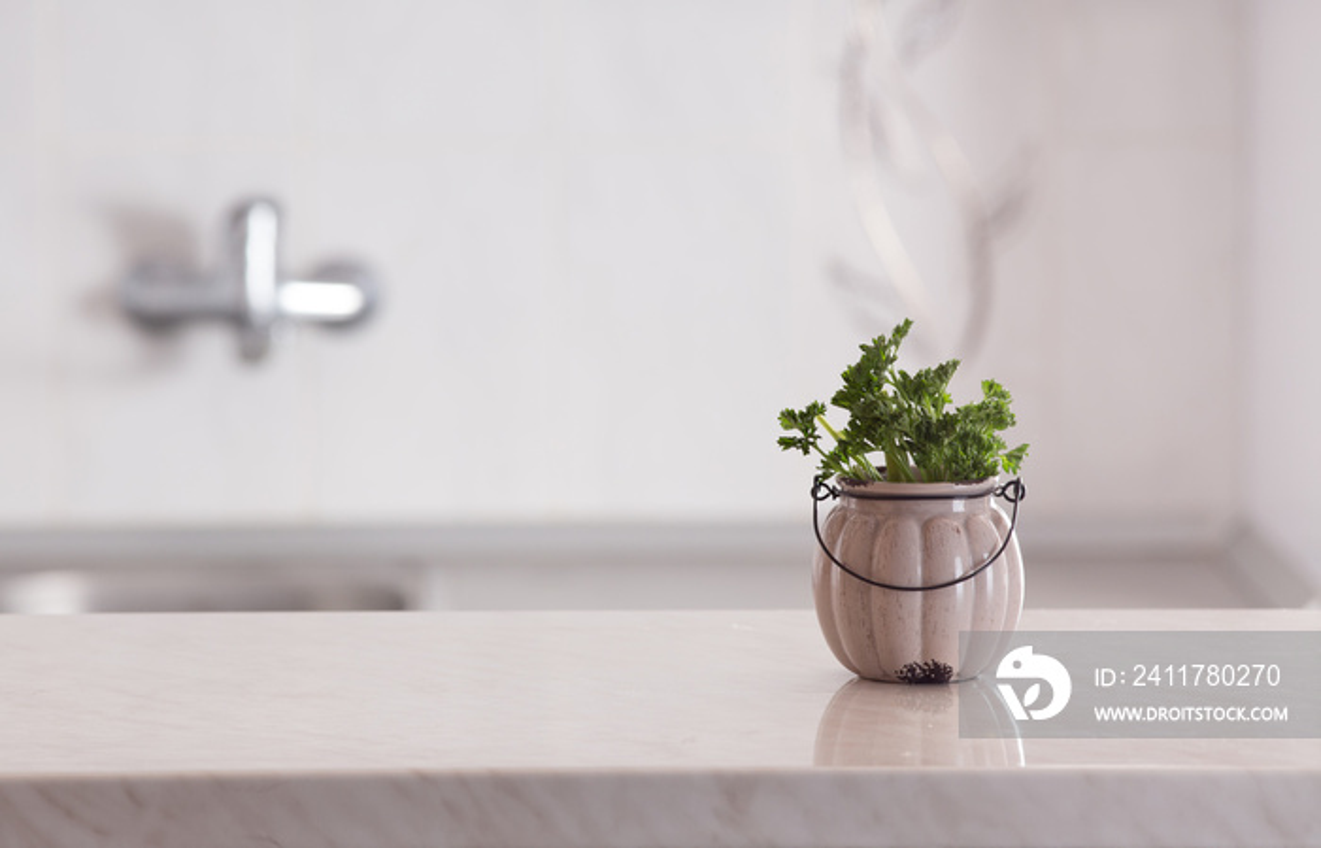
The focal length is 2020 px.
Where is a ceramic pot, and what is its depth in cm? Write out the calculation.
Position in the image: (916, 559)
Endpoints: (825, 637), (1008, 518)
Apparent size = √((1008 - 825)² + (637 - 518)²) = 218 px
True size ≈ 9.1 cm
Depth = focal length · true size / apparent size = 2020 · 9.1 / 218 = 84.3 cm
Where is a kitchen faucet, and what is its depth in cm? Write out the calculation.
Position in the image: (250, 286)
Endpoints: (121, 288), (376, 286)
Apparent size = √((376 - 121)² + (288 - 286)²) = 255 px
True size ≈ 20.4 cm
Depth = focal length · true size / apparent size = 2020 · 20.4 / 255 = 161.6 cm
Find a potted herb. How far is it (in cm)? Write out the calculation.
Position in the image: (912, 518)
Endpoints: (897, 329), (927, 680)
Apparent size = √((927 - 897)² + (680 - 329)²) = 352 px
True size ≈ 14.8 cm
Depth = focal length · true size / apparent size = 2020 · 14.8 / 352 = 84.9 cm
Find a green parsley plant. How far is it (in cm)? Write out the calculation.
Position in the image: (906, 424)
Endpoints: (782, 412), (1025, 444)
Apparent size = √((1025 - 782)² + (444 - 412)²) = 245 px
True size ≈ 10.5 cm
Depth = focal length · true size / apparent size = 2020 · 10.5 / 245 = 86.6 cm
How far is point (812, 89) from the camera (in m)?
1.647
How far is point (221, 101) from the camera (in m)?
1.652
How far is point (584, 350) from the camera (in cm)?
167.4
